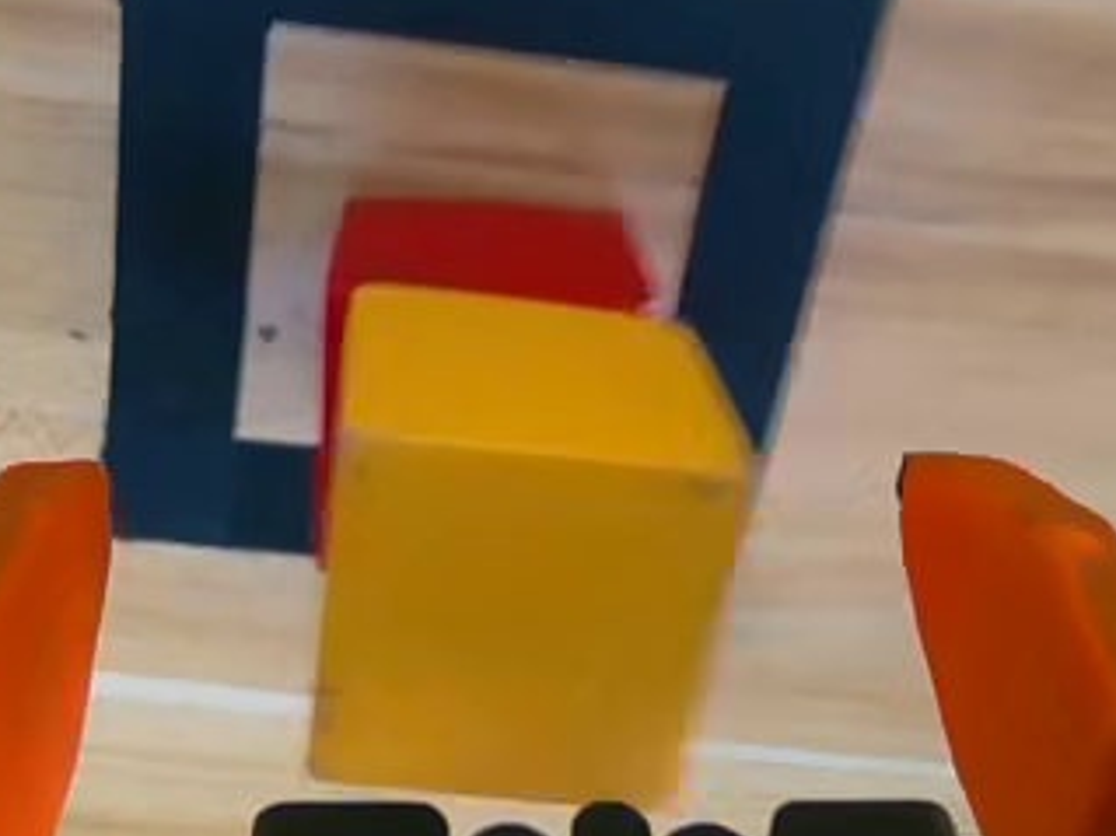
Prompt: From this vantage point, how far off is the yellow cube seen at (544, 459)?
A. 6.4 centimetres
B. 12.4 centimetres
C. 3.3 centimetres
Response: B.

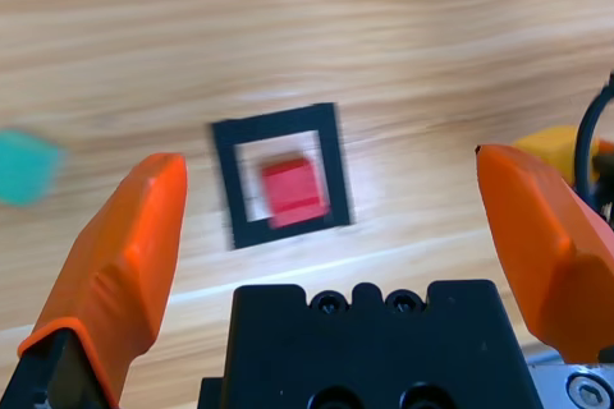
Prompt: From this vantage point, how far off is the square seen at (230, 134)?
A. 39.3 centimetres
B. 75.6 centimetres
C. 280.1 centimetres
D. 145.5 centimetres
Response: A.

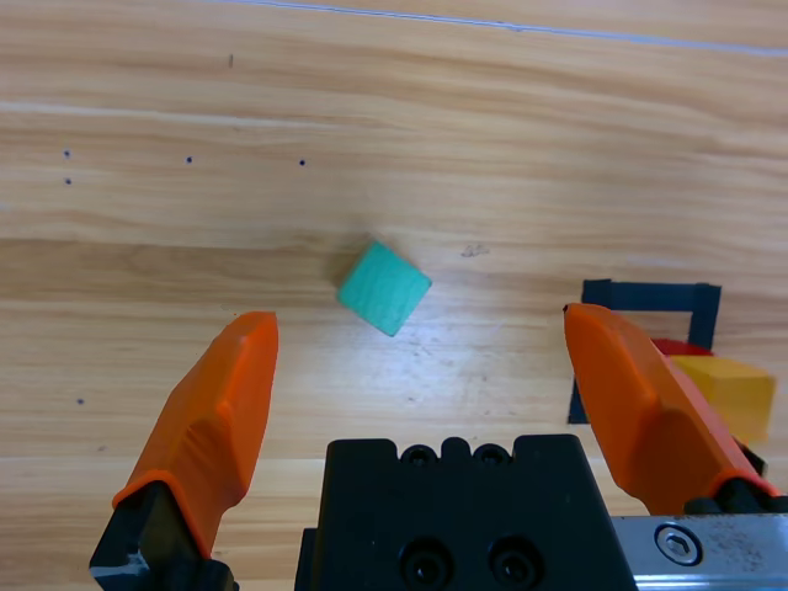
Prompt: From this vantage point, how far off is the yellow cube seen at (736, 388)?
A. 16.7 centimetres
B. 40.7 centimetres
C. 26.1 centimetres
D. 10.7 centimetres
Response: C.

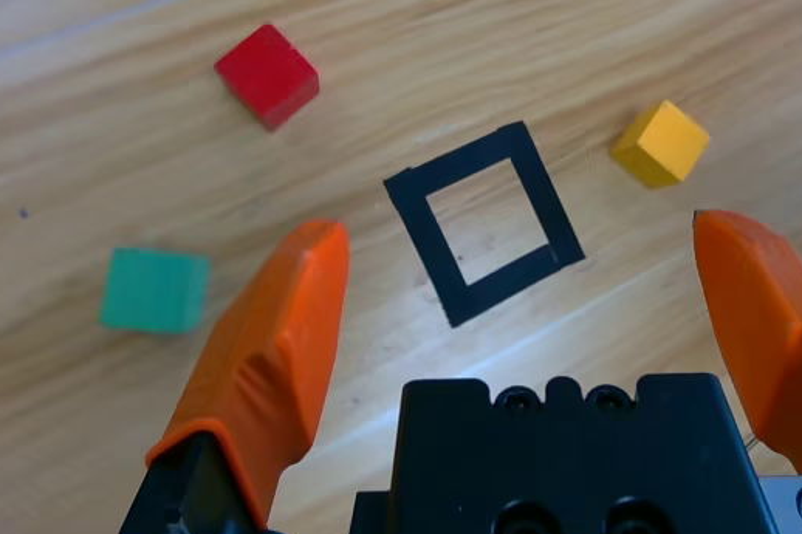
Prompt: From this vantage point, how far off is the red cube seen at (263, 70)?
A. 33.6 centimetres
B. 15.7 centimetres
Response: A.

